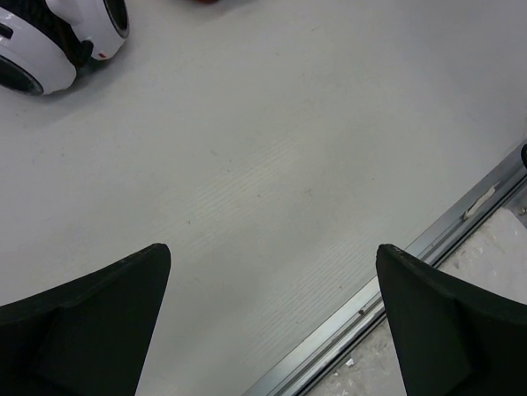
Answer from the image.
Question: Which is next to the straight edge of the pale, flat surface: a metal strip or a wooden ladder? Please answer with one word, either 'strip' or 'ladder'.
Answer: Strip

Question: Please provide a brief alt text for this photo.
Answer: Gripper above a pale, flat surface

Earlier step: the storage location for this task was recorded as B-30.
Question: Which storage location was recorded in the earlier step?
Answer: B-30

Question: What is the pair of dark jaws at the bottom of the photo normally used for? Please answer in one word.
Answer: Gripping

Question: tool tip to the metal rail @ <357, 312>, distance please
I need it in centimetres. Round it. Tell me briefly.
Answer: Distance from the fingertips to the metal rail @ <357, 312>: 24 cm.

